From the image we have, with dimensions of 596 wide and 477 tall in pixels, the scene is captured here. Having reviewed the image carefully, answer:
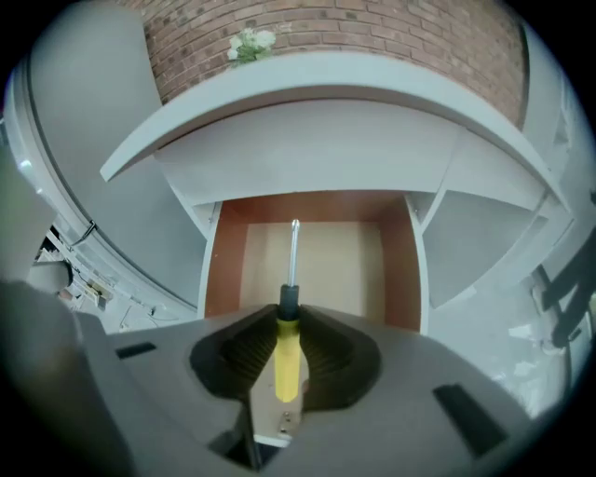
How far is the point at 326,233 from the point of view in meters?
0.27

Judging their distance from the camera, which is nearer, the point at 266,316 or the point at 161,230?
the point at 266,316

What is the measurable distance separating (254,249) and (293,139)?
8.89 inches

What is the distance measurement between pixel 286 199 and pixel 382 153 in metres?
0.16

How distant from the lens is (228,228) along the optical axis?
0.23 m

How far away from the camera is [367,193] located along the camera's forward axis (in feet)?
0.65

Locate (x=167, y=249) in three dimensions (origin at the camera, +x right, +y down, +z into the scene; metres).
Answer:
(-0.497, 0.042, 0.448)

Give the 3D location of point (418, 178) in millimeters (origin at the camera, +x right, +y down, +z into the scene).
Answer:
(123, -59, 105)

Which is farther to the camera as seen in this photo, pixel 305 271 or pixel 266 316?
pixel 305 271

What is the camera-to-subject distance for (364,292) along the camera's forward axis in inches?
8.73

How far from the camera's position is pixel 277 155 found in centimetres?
10.4

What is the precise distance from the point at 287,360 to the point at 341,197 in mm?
225

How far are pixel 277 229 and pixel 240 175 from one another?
17.1cm

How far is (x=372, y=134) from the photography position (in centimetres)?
8.4

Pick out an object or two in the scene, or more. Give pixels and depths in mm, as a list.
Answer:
- screwdriver (287,352): 103 mm
- open drawer (225,265): 221 mm

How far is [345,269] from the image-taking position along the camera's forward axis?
239mm

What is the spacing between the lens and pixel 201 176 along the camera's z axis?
11.9 centimetres

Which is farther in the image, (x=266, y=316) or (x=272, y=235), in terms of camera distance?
(x=272, y=235)
